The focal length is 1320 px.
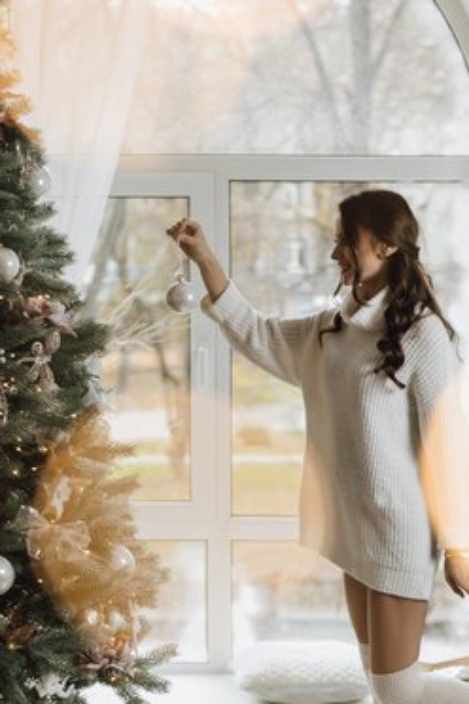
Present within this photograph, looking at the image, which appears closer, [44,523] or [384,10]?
[44,523]

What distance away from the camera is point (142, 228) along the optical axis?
405 centimetres

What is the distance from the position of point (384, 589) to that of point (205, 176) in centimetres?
169

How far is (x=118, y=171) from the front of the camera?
4.01m

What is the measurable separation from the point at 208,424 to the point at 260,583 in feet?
1.71

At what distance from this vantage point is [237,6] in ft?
13.3

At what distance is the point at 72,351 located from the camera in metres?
2.75

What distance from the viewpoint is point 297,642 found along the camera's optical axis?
13.2ft

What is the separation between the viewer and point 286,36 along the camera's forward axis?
406 cm

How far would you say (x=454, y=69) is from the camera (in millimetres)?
4073

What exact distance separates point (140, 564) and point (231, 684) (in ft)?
4.58

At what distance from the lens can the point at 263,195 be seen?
4065 millimetres

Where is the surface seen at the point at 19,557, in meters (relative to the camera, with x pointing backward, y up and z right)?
(-2.65, -0.41, -0.43)

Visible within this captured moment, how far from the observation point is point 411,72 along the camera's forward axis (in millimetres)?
4070

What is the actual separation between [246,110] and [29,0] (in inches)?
30.5

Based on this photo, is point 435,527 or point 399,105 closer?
point 435,527

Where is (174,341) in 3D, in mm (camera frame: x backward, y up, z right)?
(-4074, 32, -184)

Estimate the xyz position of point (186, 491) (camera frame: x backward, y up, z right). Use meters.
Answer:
(-4.07, -0.43, -0.15)

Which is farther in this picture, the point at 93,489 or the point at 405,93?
the point at 405,93

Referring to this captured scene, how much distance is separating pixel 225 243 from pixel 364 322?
1.21 m

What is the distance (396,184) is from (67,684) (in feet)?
6.55
